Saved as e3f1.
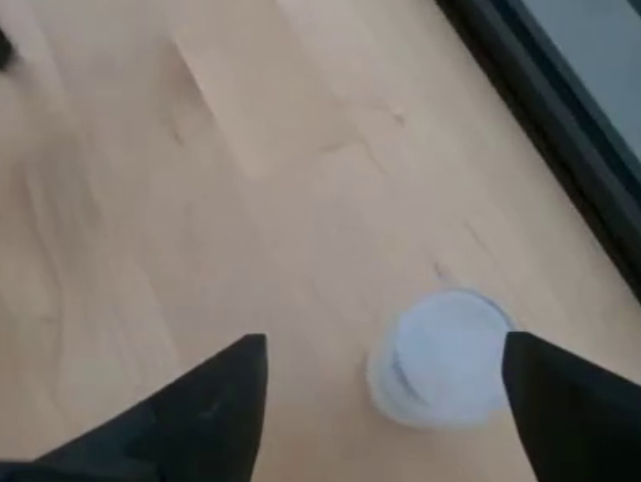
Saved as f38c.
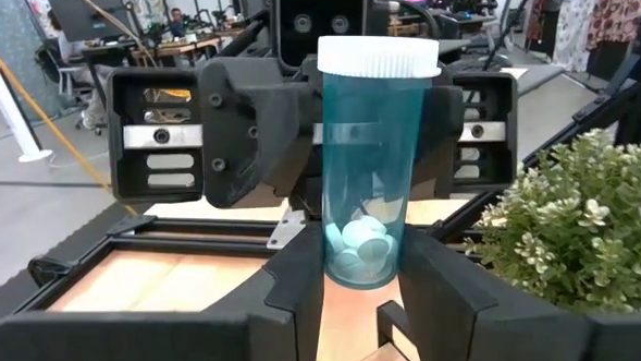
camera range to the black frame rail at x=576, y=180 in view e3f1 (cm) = 20.3
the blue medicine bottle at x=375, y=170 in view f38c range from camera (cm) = 8.6
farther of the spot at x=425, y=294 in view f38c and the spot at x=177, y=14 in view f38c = spot at x=177, y=14 in view f38c
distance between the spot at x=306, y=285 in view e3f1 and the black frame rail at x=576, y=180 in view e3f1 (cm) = 11.3
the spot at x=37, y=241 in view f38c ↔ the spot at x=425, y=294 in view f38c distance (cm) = 292.7
